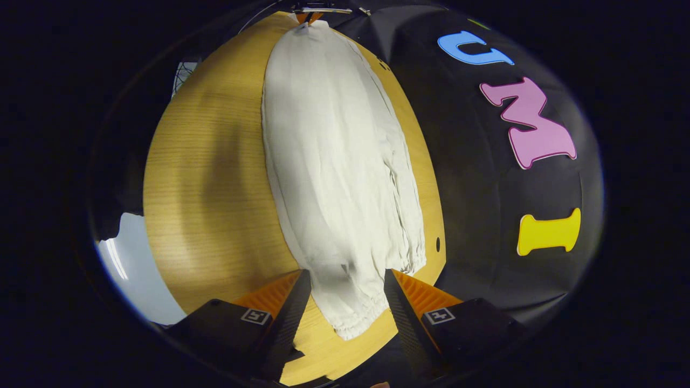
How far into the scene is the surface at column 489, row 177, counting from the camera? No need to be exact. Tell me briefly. It's about 502 mm away.
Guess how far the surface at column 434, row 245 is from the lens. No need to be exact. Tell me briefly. Estimated at 554 mm.
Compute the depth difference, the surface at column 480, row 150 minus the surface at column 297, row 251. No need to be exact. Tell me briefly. 364 mm farther.
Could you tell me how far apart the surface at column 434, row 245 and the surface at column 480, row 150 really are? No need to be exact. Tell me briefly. Roughly 476 mm.
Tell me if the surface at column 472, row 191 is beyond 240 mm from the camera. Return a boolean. true
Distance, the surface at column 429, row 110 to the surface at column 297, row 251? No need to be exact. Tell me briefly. About 830 mm apart.
